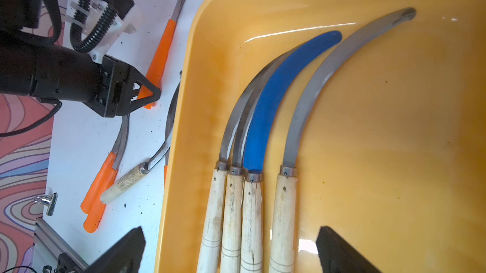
Query: If you were moving the yellow tray located at (400, 160) instead, would you move it right or left, as the camera sees it, to put it dead centre?
Result: left
Query: Which way should the yellow tray located at (400, 160) slide to reach the farther side edge of the photo, right or left?
Result: left
Query: If I rotate the picture 90 degrees clockwise, is the gripper above or below the metal ferrule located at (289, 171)?
Result: above
